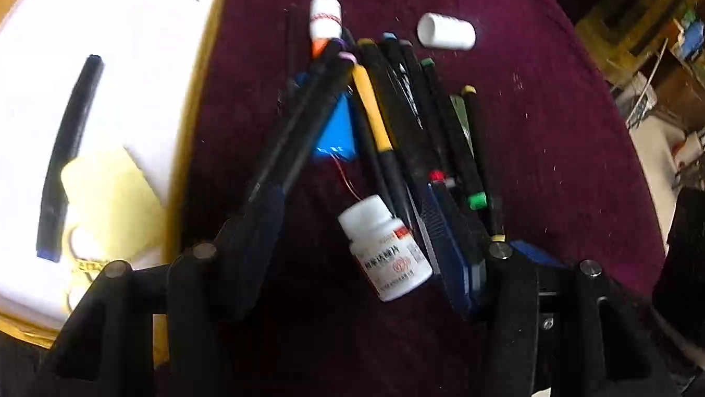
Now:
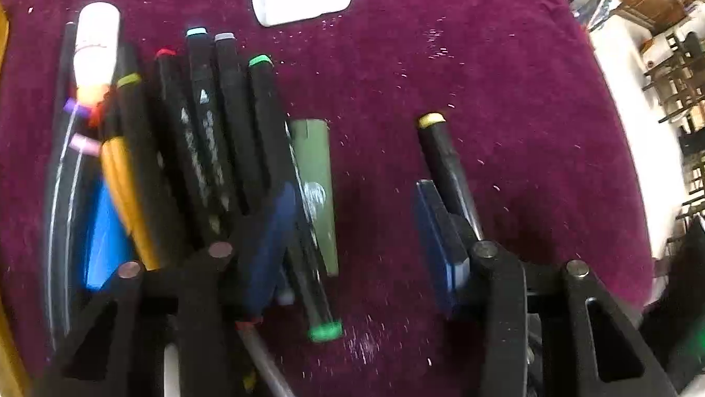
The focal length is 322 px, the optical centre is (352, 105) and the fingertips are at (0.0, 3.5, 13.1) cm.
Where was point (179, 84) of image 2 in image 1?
[388, 58]
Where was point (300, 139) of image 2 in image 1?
[456, 105]
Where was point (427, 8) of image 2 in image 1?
[512, 63]
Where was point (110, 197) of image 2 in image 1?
[350, 102]
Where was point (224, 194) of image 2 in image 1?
[419, 119]
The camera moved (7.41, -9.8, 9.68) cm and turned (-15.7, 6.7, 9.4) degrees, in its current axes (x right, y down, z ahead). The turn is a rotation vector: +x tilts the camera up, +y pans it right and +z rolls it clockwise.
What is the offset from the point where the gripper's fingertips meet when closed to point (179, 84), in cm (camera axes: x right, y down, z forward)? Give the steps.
Same point in image 1: (388, 58)
Lens distortion: too large to triangulate
Depth ≈ 14.4 cm
Right of the camera ≈ -8.7 cm
Down from the camera ≈ -1.1 cm
Offset = (right, down, depth) - fingertips = (-8.7, -1.1, 14.4) - (0.0, 3.5, 13.1) = (-8.7, -4.6, 1.3) cm
Would the fingertips close on that exact spot? no
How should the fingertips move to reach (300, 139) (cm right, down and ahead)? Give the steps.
Same point in image 1: (456, 105)
Lens distortion: small
Corrected for the turn = (456, 105) rotated by (15.7, -6.7, -9.4) degrees = (411, 2)
Shift in y = 2 - 139 = -137 px
Pixels from centre = 2 - 105 = -103 px
Depth = (focal length * move down - pixels from centre * move ahead) / shift = (322 * (-9.8) - (-103) * 9.68) / (-137) = (-3155.6 - (-997.04)) / (-137) = -2158.56 / (-137) = 15.8 cm
Right of the camera = (x - centre x) * depth / focal length = (300 - 352) * 15.8 / 322 = -2.6 cm
Down from the camera = (y - centre y) * depth / focal length = (139 - 105) * 15.8 / 322 = 1.7 cm
Offset = (right, down, depth) - fingertips = (-2.6, 1.7, 15.8) - (0.0, 3.5, 13.1) = (-2.6, -1.8, 2.7) cm
Would the fingertips close on that exact spot? no
